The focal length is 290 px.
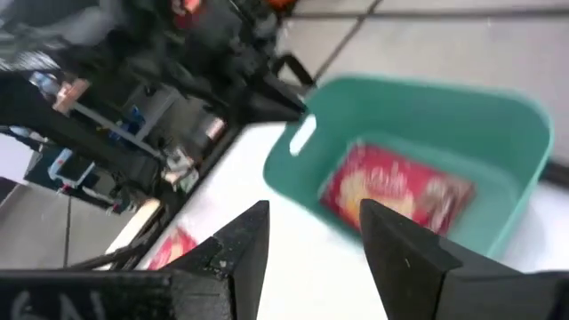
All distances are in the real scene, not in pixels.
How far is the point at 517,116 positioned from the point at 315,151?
9.63 inches

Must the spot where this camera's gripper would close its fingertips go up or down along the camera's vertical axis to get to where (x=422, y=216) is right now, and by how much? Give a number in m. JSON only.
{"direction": "down", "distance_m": 0.044}

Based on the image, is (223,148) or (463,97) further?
(223,148)

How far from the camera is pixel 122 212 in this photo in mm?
2731

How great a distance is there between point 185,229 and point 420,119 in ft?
1.688

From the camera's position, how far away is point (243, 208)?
557 millimetres

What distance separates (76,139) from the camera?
1.649ft

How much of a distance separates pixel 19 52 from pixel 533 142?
0.518 metres

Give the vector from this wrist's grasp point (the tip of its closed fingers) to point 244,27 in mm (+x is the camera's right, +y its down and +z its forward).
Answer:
(-52, -154, 177)

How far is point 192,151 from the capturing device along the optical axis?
2.476 feet

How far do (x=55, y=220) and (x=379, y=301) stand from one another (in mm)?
4451

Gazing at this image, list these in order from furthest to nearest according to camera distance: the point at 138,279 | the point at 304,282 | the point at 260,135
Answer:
the point at 260,135 → the point at 304,282 → the point at 138,279

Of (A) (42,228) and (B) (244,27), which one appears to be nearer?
(B) (244,27)

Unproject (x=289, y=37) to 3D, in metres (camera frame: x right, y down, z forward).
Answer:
(0.037, -1.125, 2.596)

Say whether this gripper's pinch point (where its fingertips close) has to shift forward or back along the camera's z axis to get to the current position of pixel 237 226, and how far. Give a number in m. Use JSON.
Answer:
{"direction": "back", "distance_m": 0.029}

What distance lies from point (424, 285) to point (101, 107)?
2.980 metres

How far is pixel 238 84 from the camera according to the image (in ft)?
0.967

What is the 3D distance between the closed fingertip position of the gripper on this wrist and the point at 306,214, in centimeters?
35.8

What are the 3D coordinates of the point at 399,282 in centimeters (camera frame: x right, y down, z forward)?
(3.0, 3.2, 7.6)

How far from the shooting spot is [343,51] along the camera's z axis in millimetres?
2006

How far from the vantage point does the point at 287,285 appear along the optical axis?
415mm

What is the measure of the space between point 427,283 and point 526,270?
0.964 feet

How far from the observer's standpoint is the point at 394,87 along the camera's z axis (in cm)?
33.6

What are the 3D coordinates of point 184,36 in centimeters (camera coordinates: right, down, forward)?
(-9.6, -12.0, 27.3)

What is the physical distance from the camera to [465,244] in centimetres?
30.7

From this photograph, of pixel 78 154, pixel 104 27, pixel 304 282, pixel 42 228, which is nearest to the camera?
pixel 104 27

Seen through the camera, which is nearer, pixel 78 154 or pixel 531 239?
pixel 531 239
